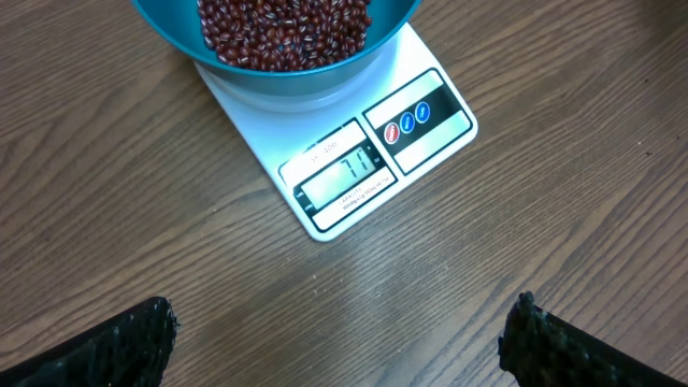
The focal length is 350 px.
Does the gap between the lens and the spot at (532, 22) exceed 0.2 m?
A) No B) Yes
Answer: B) Yes
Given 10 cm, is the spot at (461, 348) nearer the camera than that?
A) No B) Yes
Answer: A) No
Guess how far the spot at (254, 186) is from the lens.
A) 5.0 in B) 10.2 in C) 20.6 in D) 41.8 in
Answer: B) 10.2 in
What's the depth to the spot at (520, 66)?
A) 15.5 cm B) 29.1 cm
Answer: B) 29.1 cm
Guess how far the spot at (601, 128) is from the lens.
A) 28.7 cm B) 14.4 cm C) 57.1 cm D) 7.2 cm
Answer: A) 28.7 cm
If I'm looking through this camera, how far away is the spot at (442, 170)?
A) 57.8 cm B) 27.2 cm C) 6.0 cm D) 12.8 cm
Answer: B) 27.2 cm
